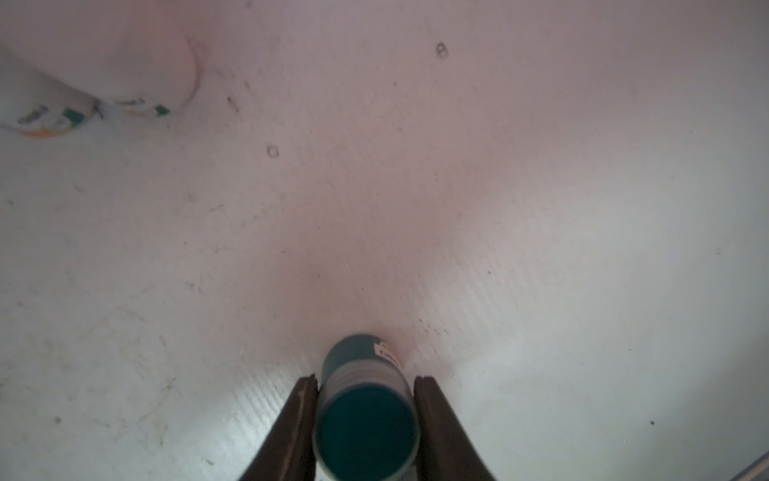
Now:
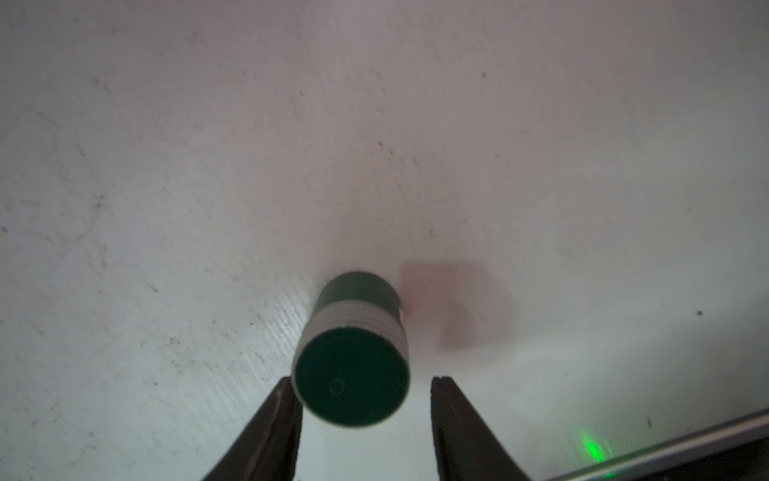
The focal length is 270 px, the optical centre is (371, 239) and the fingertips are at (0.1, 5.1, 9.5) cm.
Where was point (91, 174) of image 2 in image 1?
[168, 360]
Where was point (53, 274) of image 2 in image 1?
[100, 461]
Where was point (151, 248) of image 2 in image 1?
[214, 422]
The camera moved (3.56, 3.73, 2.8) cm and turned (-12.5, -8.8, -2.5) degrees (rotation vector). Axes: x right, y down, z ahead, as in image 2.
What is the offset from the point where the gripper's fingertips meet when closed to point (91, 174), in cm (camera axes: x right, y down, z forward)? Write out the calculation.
Same point in image 1: (168, 360)
Lens distortion: small
With the camera's turn undone = (168, 360) rotated by (12.5, 8.8, 2.5) degrees = (233, 280)
Parallax in x = 233 − 91 = 142 px
Pixels from centre = 233 − 371 = -138 px
Depth = (focal length × move right − pixels from centre × move ahead) / parallax = (270 × 3.56 − (-138) × 2.8) / 142 = (961.2 − (-386.4)) / 142 = 1347.6 / 142 = 9.5 cm
Right of the camera ≈ -9.9 cm
Down from the camera ≈ -2.1 cm
Offset = (right, down, depth) − fingertips = (-9.9, -2.1, 9.5) − (0.1, 5.1, 9.5) = (-10.0, -7.2, 0.0) cm
Would closing now pinch that exact spot? no
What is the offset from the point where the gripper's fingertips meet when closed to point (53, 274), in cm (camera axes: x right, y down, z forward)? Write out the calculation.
Same point in image 1: (100, 461)
Lens distortion: small
With the camera's turn undone = (100, 461) rotated by (12.5, 8.8, 2.5) degrees = (192, 350)
Parallax in x = 192 − 53 = 139 px
Pixels from centre = 192 − 371 = -179 px
Depth = (focal length × move right − pixels from centre × move ahead) / parallax = (270 × 3.56 − (-179) × 2.8) / 139 = (961.2 − (-501.2)) / 139 = 1462.4 / 139 = 10.5 cm
Right of the camera = (x − centre x) × depth / focal length = (53 − 371) × 10.5 / 270 = -12.4 cm
Down from the camera = (y − centre y) × depth / focal length = (274 − 239) × 10.5 / 270 = 1.4 cm
Offset = (right, down, depth) − fingertips = (-12.4, 1.4, 10.5) − (0.1, 5.1, 9.5) = (-12.5, -3.7, 1.0) cm
Would closing now pinch that exact spot? no
